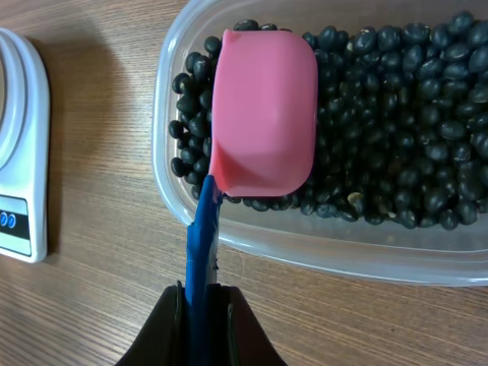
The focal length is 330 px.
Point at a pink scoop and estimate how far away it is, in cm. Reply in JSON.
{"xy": [265, 75], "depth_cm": 12.0}
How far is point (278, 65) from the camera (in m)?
0.120
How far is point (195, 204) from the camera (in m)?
0.153
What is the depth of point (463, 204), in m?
0.131
